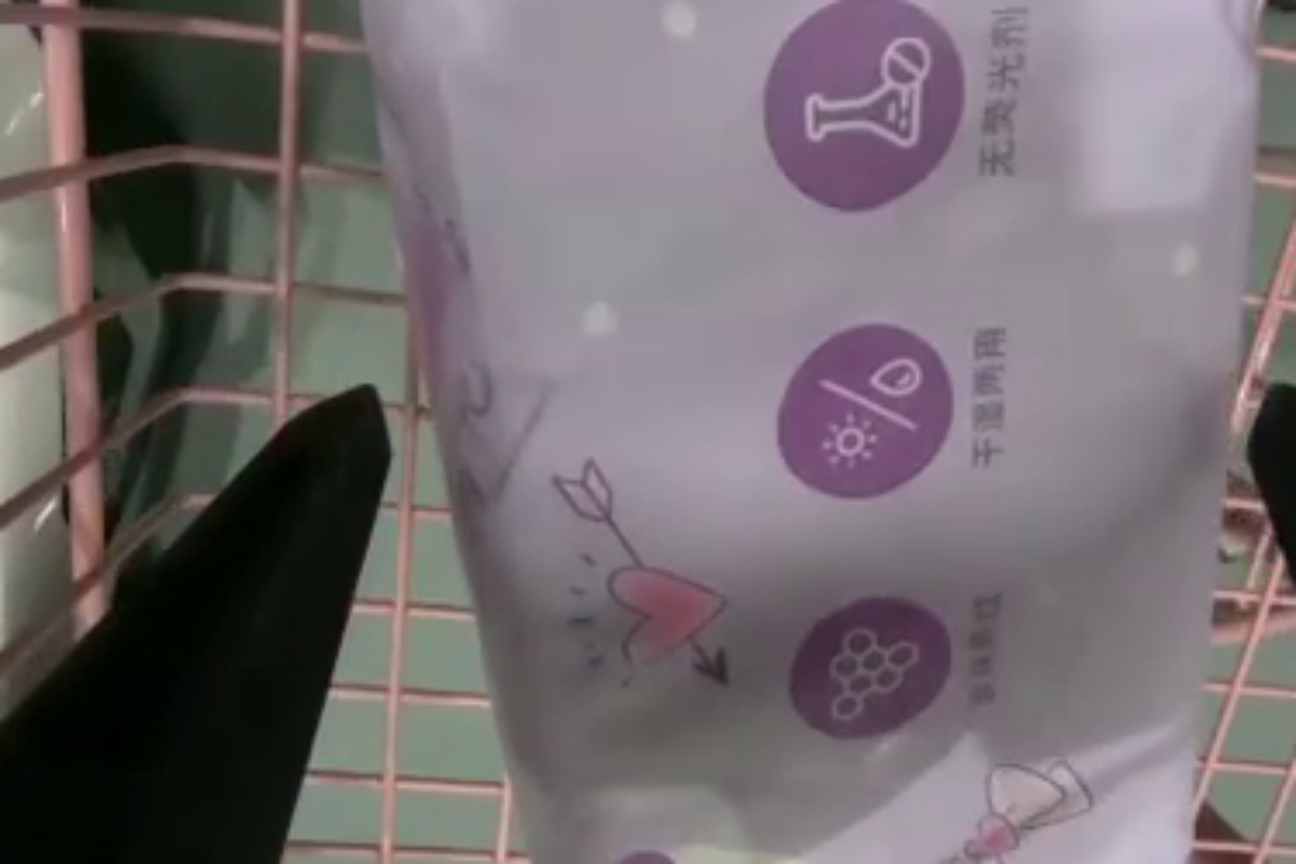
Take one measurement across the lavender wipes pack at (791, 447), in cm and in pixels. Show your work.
Physical size ≈ 8.8 cm
Edges: (444, 447), (1225, 447)
Apparent size = 1225 - 444 = 781 px
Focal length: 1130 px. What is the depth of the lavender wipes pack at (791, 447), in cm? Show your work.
Distance = focal length × physical size / apparent size = 1130 × 8.8 / 781 = 12.7 cm
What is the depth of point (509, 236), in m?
0.108
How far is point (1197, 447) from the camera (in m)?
0.129
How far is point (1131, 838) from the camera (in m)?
0.149
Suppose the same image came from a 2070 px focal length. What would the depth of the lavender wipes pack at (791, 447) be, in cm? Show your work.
Distance = focal length × physical size / apparent size = 2070 × 8.8 / 781 = 23.3 cm
